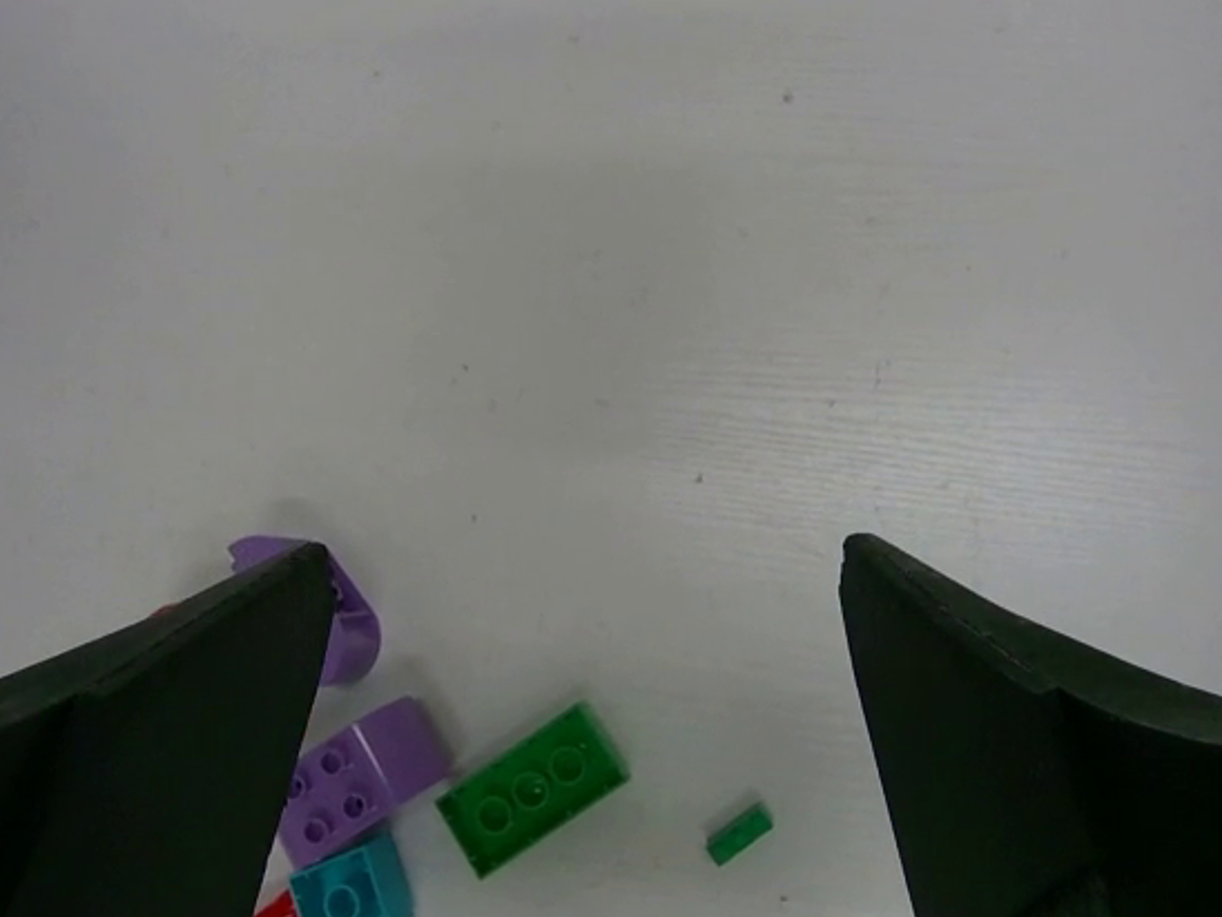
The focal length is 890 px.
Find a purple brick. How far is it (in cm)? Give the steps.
Pixel: (384, 759)
Edges: (329, 740), (378, 819)
Span in the image = √((378 − 329)² + (819 − 740)²) = 93 px
True span ≈ 3.1 cm
Depth = focal length × true span / span in the image = 890 × 3.1 / 93 = 29.7 cm
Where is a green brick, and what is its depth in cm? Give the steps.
Pixel: (563, 766)
Edges: (457, 840), (608, 737)
Span in the image = √((608 − 457)² + (840 − 737)²) = 183 px
True span ≈ 6.7 cm
Depth = focal length × true span / span in the image = 890 × 6.7 / 183 = 32.6 cm
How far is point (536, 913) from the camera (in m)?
0.312
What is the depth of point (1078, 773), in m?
0.073
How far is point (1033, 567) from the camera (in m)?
0.302
